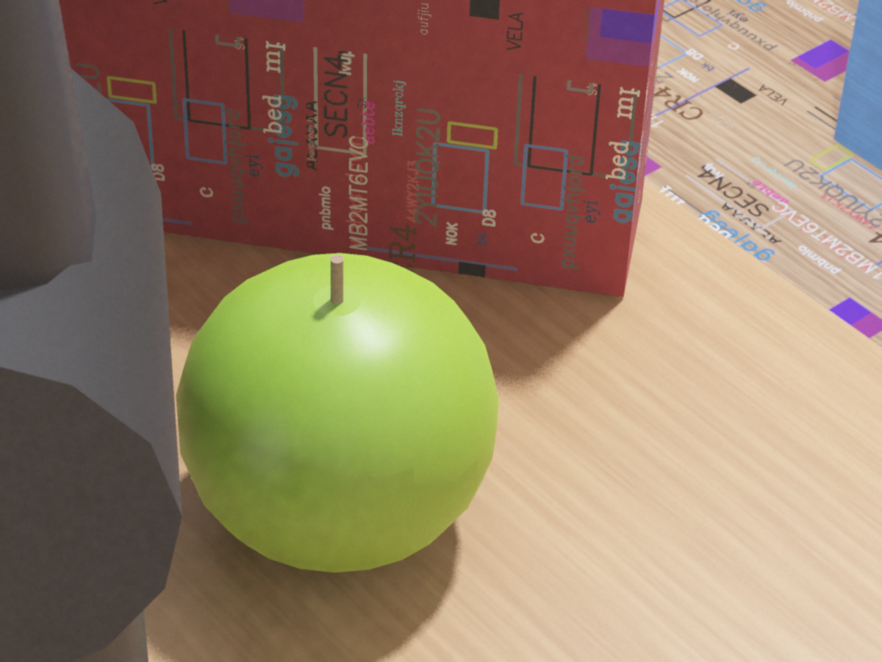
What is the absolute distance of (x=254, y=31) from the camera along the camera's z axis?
1.569ft

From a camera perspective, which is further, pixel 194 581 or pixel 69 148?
pixel 194 581

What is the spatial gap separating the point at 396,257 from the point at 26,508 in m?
0.266

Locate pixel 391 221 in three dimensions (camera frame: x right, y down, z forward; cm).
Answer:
(-1.1, -2.5, 50.6)

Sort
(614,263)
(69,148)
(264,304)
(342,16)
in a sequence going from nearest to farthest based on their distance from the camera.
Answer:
1. (69,148)
2. (264,304)
3. (342,16)
4. (614,263)

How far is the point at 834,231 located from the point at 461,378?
1.622 meters

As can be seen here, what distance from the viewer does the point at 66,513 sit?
25.4cm

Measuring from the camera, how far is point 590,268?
1.655 ft

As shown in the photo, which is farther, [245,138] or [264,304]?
[245,138]

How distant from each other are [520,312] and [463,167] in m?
0.037

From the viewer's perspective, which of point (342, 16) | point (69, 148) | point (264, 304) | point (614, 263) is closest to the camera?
point (69, 148)

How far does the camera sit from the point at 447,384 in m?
0.414

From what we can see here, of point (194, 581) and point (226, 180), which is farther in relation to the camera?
point (226, 180)

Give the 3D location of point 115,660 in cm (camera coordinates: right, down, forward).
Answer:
(-4.4, 4.5, 30.1)

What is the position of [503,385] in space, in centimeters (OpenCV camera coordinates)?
(1.4, 1.2, 48.6)

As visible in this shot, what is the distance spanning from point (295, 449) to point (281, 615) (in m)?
0.045

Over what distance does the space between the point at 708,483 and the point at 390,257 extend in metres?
0.097

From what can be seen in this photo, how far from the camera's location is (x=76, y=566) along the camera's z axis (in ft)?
0.854

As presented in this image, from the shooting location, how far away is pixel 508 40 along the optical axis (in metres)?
0.468

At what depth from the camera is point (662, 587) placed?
443mm

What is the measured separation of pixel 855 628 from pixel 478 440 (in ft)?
0.280

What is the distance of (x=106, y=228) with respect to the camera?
0.269m

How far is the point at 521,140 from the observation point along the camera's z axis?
1.589 feet
